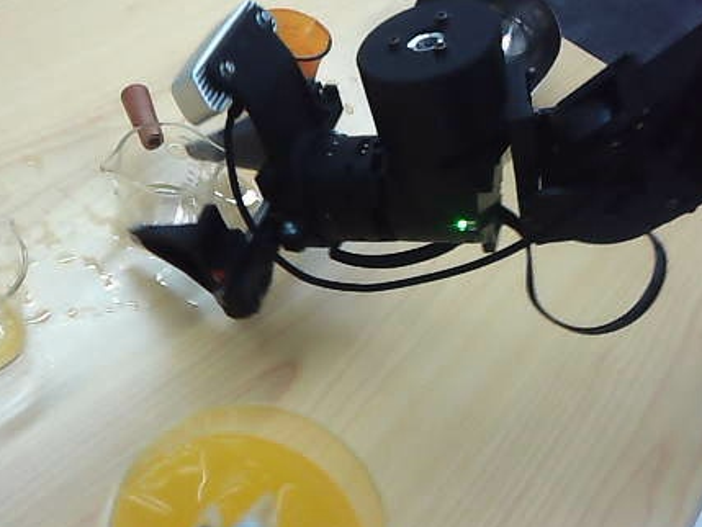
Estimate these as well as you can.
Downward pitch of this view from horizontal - 49 degrees
